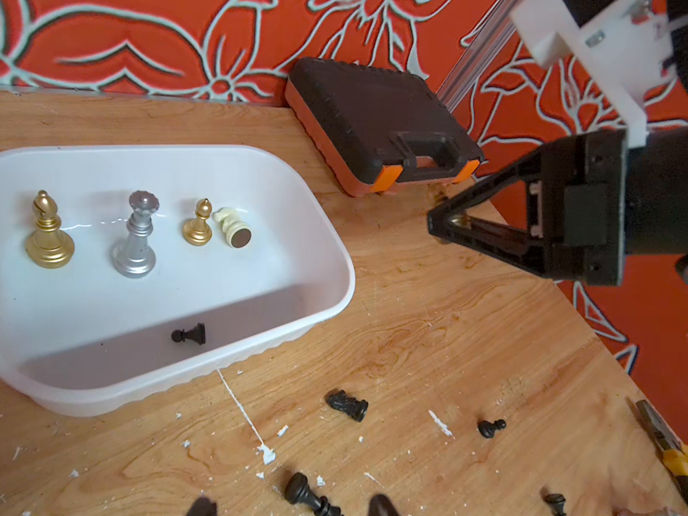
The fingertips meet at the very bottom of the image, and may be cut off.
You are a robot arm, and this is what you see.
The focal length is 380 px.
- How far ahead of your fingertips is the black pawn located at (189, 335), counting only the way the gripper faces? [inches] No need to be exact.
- Around 7 in to go.
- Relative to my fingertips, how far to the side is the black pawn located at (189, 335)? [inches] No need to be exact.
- Looks like 3 in to the left.
